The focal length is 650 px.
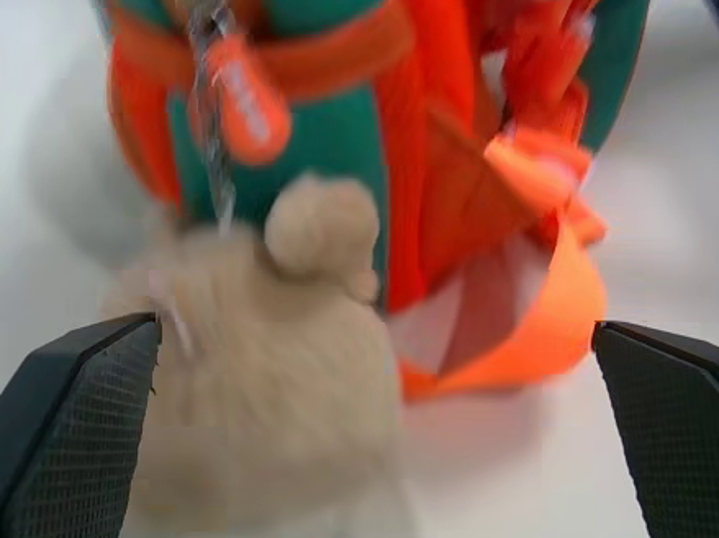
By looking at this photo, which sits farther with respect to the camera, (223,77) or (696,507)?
(223,77)

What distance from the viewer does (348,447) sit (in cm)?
13.5

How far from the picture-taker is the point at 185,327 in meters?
0.119

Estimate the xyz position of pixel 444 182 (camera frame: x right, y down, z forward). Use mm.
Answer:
(22, -23, 174)

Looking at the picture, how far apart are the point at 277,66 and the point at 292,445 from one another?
0.249 ft

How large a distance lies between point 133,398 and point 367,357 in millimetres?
57

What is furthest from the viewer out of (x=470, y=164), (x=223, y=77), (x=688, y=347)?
(x=470, y=164)

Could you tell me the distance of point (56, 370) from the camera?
0.237 feet

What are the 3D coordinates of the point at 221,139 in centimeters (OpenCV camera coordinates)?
(-2.8, -2.6, 13.0)

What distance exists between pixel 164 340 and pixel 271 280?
0.024 metres

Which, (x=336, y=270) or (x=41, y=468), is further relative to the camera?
(x=336, y=270)

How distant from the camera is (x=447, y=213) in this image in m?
0.181

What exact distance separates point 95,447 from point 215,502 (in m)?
0.057

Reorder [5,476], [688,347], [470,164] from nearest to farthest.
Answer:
[5,476], [688,347], [470,164]

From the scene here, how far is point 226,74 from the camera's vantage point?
0.393ft

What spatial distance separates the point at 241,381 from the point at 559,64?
0.153 meters

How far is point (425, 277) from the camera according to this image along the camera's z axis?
195mm

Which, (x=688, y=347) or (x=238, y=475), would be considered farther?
(x=238, y=475)

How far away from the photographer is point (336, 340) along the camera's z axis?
134mm

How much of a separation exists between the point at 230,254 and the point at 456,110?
0.072 metres

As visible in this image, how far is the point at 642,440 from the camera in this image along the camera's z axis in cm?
9.1

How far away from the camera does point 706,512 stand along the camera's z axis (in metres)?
0.075

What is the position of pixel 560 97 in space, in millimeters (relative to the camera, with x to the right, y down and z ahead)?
(67, -57, 220)
